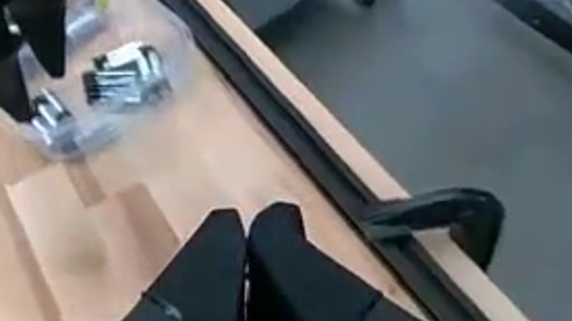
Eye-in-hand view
Query: Out of pixel (488, 183) and pixel (69, 98), which one is the farther away?
Result: pixel (488, 183)
Query: camera to pixel (413, 183) distance pls
Use feet.
Result: 4.4 feet
Query: If I'm looking through this camera, how far away is pixel (270, 19) (feet)?
Result: 4.9 feet
